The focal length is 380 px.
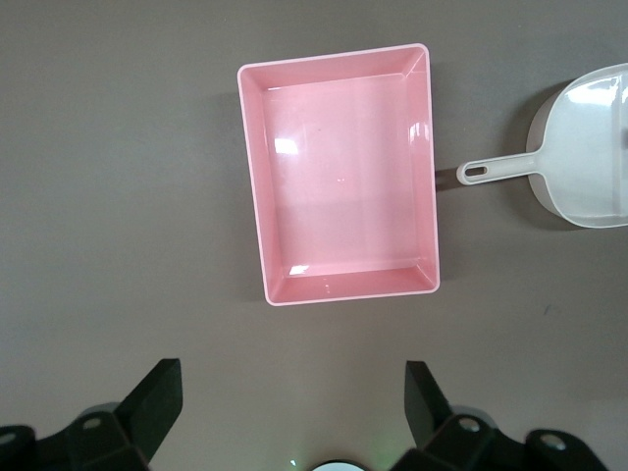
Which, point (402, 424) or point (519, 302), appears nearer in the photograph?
point (519, 302)

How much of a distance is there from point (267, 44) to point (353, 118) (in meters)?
0.168

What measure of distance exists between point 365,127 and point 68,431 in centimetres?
54.6

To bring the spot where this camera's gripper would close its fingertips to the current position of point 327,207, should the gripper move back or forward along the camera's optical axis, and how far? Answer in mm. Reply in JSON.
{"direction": "forward", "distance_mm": 440}

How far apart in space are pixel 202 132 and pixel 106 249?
0.253 m

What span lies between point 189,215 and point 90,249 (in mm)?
180

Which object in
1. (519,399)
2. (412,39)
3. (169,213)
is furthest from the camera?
(519,399)

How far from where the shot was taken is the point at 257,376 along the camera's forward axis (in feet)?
2.166

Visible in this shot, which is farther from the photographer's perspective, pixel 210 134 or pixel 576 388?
pixel 576 388

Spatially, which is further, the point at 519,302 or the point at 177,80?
the point at 519,302

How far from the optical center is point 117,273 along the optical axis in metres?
0.633

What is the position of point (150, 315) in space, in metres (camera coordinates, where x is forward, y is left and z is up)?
(0.645, 0.283, -0.129)

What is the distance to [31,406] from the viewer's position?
0.683m

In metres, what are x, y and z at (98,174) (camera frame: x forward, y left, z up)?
(0.605, 0.350, 0.105)

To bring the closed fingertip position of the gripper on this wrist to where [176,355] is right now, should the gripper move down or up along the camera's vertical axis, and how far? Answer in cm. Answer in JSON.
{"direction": "down", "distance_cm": 13.9}

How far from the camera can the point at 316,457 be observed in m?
0.686

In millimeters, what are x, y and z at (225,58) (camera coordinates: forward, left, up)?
(568, 138, 273)

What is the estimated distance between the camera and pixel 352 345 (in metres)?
0.646

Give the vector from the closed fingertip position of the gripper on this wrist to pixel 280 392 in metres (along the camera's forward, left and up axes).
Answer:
(0.500, 0.054, -0.206)

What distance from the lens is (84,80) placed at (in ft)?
1.901

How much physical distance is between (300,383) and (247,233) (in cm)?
27.7

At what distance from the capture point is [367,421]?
67.0cm

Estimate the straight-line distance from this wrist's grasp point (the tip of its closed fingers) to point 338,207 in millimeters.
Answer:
456

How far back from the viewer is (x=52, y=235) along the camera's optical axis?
24.57 inches

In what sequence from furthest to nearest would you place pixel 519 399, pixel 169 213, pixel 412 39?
1. pixel 519 399
2. pixel 169 213
3. pixel 412 39

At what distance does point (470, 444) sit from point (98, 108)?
670mm

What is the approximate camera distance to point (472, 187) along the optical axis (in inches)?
23.36
